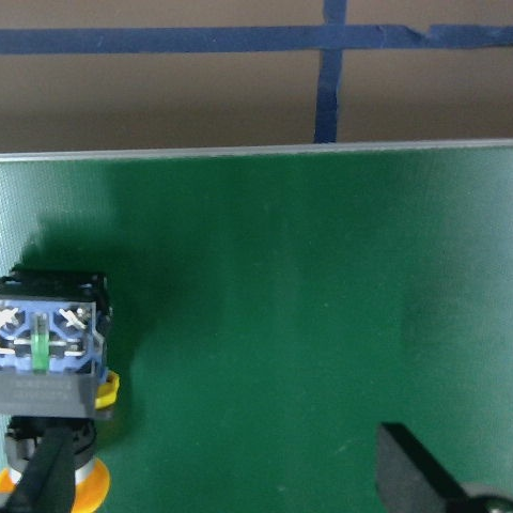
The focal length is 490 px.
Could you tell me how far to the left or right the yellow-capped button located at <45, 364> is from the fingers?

left 5.6 centimeters

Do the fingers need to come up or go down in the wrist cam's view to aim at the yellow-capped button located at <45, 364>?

up

